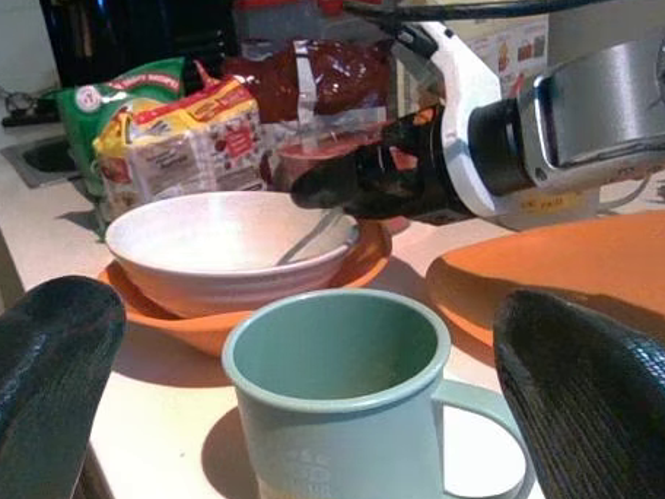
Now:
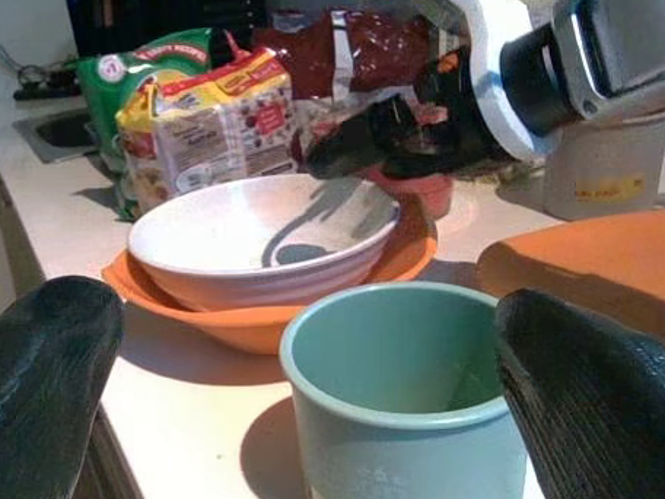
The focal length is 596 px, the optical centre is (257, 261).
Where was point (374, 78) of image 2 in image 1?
[337, 101]
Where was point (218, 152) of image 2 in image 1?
[189, 175]
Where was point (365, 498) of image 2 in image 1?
[298, 479]
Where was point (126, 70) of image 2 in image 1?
[102, 100]
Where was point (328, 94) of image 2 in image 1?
[294, 117]
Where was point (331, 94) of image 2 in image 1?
[297, 117]
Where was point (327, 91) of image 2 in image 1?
[292, 115]
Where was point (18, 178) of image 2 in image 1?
[5, 203]
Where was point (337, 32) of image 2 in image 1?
[300, 60]
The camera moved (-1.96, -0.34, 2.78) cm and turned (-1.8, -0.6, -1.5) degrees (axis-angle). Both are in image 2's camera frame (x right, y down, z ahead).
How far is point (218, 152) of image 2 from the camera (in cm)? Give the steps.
In image 1: (189, 175)
Lens distortion: small
Corrected for the turn = (189, 175) rotated by (1.8, 0.6, 1.5) degrees = (198, 154)
Parallax in x = 198 - 218 = -20 px
Pixels from centre = 198 - 257 = -59 px
Depth = (focal length * move right - pixels from centre * move ahead) / parallax = (596 * (-1.96) - (-59) * 2.78) / (-20) = (-1168.16 - (-164.02)) / (-20) = -1004.14 / (-20) = 50.2 cm
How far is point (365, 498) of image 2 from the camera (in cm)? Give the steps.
In image 1: (298, 479)
Lens distortion: small
Corrected for the turn = (298, 479) rotated by (1.8, 0.6, 1.5) degrees = (298, 459)
Parallax in x = 298 - 365 = -67 px
Pixels from centre = 298 - 257 = 41 px
Depth = (focal length * move right - pixels from centre * move ahead) / parallax = (596 * (-1.96) - 41 * 2.78) / (-67) = (-1168.16 - 113.98) / (-67) = -1282.14 / (-67) = 19.1 cm
